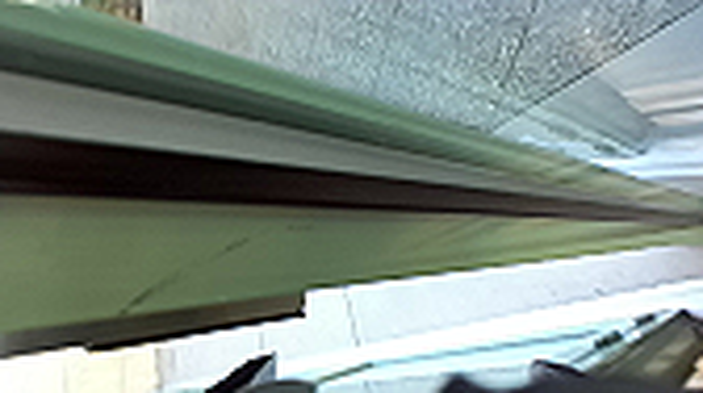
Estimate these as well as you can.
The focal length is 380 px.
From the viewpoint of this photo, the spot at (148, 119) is 13.0 centimetres away.
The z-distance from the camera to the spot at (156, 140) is 12.6 centimetres.
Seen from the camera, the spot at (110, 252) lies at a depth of 11.9 centimetres.
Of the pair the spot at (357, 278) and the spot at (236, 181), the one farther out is the spot at (357, 278).
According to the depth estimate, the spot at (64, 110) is 11.5 centimetres from the camera.
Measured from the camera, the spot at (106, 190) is 11.4 centimetres away.
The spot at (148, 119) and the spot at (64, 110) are 2.3 centimetres apart.
